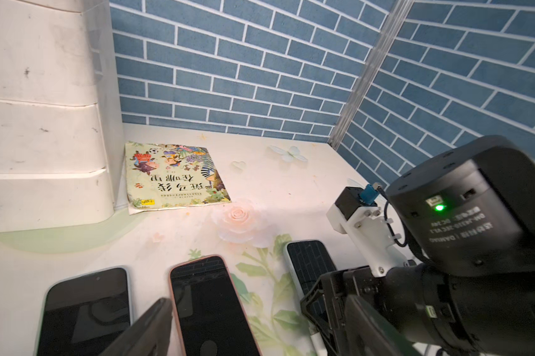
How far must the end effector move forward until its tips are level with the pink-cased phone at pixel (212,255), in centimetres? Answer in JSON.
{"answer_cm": 15.3}
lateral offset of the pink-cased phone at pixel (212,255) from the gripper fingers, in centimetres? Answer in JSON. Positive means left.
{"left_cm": 6.3}
